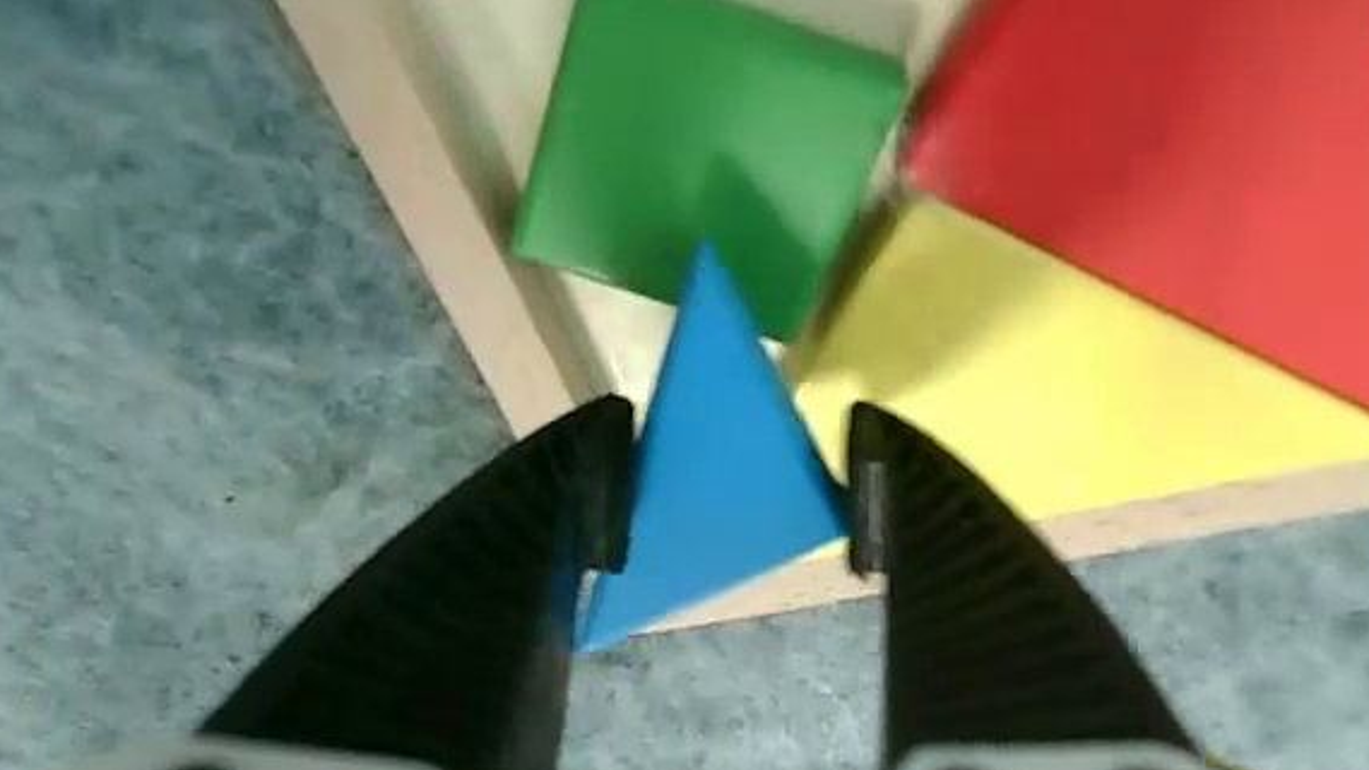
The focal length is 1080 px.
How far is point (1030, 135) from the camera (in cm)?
11.4
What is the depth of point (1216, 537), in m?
0.15
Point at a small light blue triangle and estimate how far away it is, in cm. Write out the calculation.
Position in the image: (720, 482)
Edges: (640, 447), (849, 513)
Apparent span = √((849 - 640)² + (513 - 447)²) = 219 px
True span ≈ 2.3 cm
Depth = focal length × true span / apparent span = 1080 × 2.3 / 219 = 11.3 cm
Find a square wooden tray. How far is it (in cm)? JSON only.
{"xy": [403, 123], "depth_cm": 11.8}
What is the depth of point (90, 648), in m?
0.17
